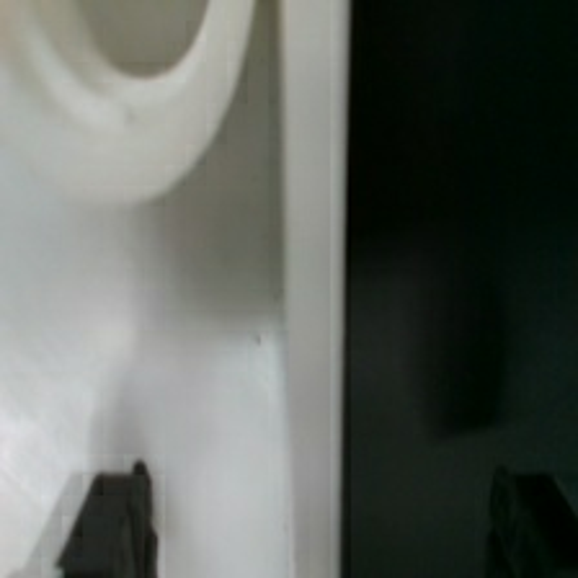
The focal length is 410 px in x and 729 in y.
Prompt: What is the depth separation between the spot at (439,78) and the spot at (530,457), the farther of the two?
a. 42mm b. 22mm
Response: b. 22mm

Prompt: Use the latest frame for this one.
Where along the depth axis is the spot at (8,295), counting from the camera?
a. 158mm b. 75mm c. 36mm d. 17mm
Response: b. 75mm

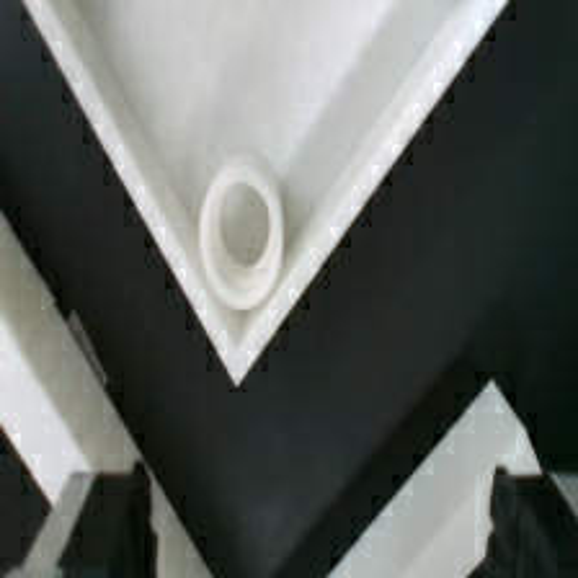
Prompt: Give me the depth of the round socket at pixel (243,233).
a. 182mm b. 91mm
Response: a. 182mm

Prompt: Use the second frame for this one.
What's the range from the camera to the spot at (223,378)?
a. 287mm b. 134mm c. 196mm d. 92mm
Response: c. 196mm

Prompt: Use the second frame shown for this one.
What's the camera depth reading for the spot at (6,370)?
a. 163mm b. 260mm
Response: a. 163mm

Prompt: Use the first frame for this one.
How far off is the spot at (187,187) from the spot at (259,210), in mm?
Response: 14mm

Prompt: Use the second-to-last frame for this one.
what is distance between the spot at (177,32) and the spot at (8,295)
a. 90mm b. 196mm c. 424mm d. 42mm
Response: d. 42mm

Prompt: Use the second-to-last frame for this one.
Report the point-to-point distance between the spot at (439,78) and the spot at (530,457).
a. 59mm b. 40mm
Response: a. 59mm

